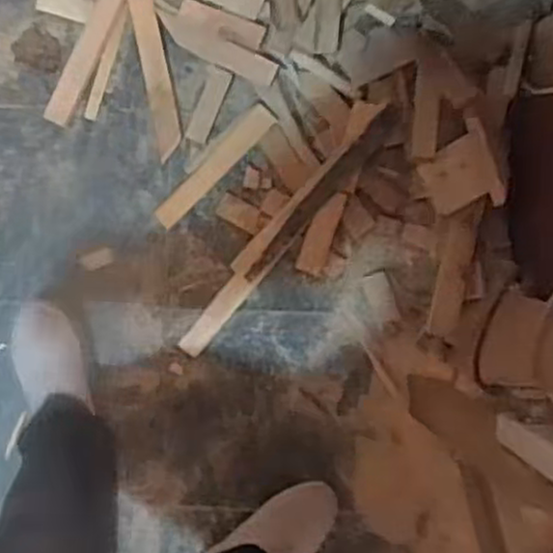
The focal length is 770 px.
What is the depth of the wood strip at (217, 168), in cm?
115.7
